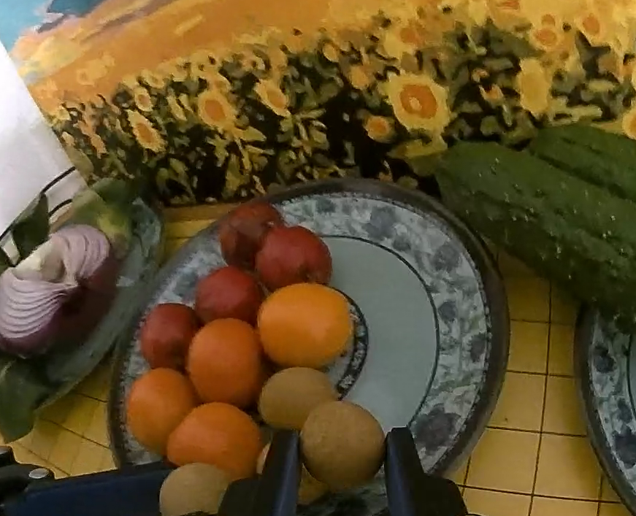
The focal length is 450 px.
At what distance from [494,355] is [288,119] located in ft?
0.505

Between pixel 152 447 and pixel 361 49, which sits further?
pixel 361 49

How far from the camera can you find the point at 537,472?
12.3 cm

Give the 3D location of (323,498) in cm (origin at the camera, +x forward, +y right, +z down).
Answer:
(13.5, 0.1, 8.0)

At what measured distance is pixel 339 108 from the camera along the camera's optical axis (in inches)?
8.27

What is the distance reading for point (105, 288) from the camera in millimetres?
238

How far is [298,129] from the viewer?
0.228m

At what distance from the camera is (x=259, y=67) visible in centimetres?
20.8

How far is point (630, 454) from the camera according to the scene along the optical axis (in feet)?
0.349

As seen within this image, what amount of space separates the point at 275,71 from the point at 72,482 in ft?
0.631

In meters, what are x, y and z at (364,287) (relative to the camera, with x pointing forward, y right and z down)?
(0.192, 0.020, 0.013)

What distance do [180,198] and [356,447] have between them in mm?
242

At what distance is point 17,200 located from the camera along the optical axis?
375 mm

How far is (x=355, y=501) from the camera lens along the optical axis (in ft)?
0.421

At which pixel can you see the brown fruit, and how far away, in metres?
(191, 487), 0.109 metres

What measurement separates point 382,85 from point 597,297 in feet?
0.423

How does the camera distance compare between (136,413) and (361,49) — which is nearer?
(136,413)
